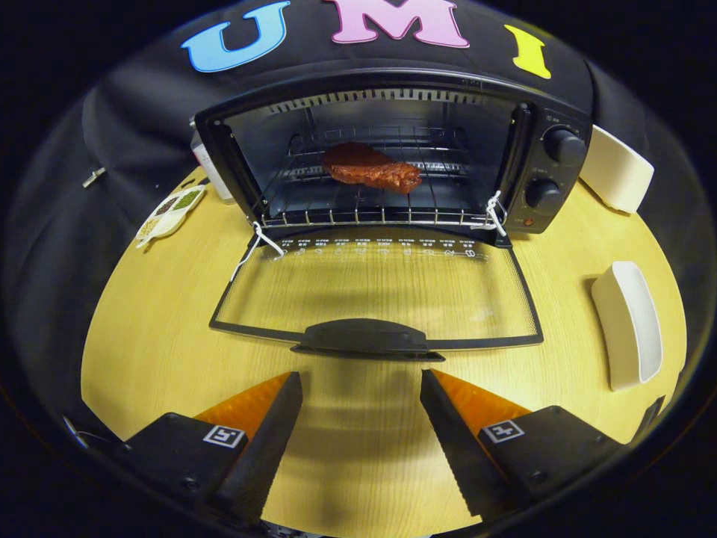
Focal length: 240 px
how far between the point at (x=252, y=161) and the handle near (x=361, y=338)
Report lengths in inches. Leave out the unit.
8.4
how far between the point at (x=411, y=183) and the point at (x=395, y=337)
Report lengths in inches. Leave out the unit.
5.6
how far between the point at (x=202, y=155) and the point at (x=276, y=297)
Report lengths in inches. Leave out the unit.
10.6
